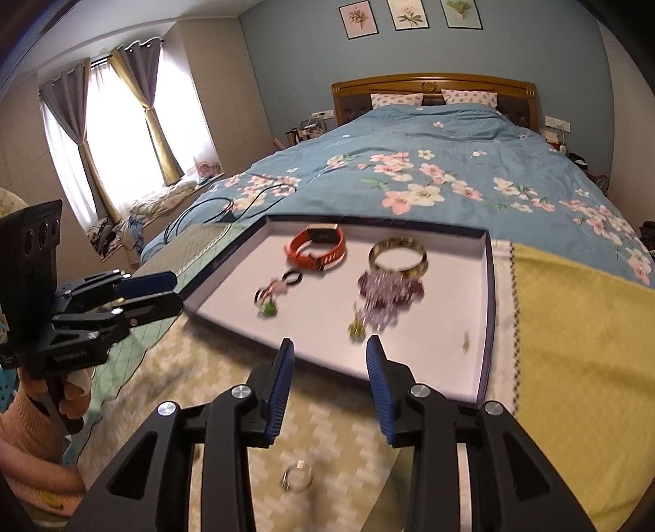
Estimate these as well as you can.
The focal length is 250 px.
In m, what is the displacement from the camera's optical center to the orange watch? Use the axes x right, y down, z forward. (-0.008, -0.060, 0.302)
